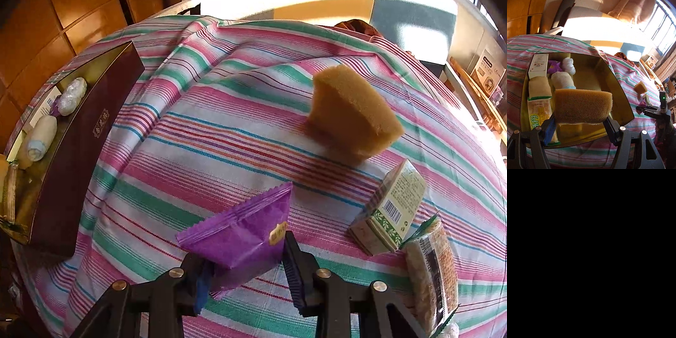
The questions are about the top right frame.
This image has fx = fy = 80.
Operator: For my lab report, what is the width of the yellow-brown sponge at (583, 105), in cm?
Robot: About 4.3 centimeters
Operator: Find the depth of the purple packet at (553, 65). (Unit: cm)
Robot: About 23.8 centimeters
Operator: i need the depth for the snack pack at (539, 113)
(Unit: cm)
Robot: About 13.8 centimeters
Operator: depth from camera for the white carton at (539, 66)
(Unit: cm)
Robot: About 19.3 centimeters
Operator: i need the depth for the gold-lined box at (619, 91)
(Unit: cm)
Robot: About 24.3 centimeters
